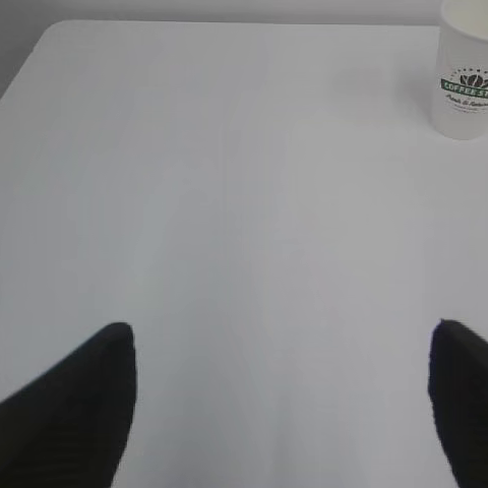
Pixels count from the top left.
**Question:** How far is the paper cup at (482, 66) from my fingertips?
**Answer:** approx. 0.401 metres

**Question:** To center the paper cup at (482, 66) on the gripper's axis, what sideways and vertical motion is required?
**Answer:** 0.175 metres right and 0.046 metres up

